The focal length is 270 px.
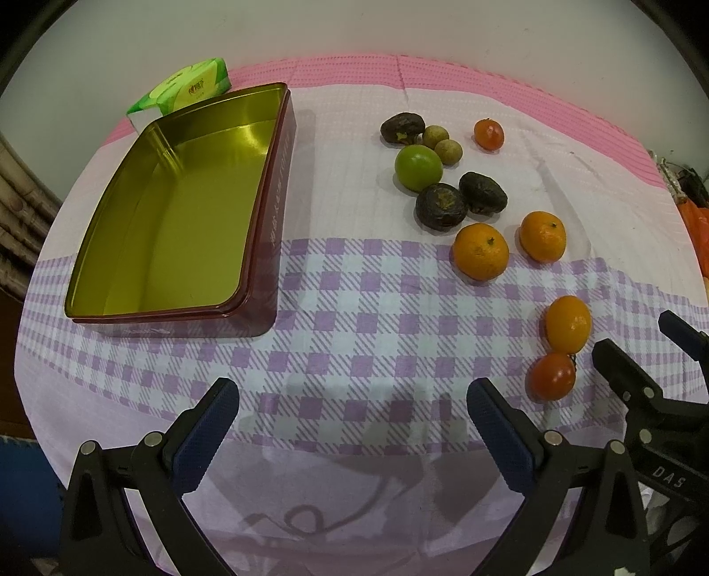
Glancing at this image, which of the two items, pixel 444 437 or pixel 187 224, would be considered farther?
pixel 187 224

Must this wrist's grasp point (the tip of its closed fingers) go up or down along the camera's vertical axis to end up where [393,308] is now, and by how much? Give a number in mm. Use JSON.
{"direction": "up", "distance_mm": 30}

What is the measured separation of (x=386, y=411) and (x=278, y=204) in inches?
5.89

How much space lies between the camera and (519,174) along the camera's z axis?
21.3cm

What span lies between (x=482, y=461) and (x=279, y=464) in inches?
4.82

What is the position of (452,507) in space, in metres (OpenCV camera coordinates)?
(0.061, 0.125, 0.123)

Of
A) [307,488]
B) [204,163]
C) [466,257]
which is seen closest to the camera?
[307,488]

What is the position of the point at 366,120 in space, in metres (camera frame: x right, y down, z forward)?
(0.014, -0.187, 0.238)

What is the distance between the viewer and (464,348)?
15.8cm

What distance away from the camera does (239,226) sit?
0.191 m

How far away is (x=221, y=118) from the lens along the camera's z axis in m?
0.218

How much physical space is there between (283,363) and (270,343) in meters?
0.016

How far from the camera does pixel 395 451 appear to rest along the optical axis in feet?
0.452

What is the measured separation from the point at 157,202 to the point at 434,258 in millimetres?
259

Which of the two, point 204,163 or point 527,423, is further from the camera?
point 204,163

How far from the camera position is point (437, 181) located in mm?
185

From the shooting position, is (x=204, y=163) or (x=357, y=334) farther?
(x=204, y=163)

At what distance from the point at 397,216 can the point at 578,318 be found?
14.8 centimetres

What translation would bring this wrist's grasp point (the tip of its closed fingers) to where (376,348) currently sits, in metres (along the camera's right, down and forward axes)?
(0.014, -0.007, 0.028)

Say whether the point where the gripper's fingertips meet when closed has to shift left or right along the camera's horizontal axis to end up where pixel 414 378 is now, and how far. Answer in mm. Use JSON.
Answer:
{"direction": "right", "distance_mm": 36}

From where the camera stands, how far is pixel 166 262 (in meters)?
0.183

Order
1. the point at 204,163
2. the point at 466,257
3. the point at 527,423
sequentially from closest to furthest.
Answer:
the point at 527,423 → the point at 466,257 → the point at 204,163

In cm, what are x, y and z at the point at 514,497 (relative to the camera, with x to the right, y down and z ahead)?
(10.7, 13.0, 12.2)

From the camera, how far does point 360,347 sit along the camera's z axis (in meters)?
0.159

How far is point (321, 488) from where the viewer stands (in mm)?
131

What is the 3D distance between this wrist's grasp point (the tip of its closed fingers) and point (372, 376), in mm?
27
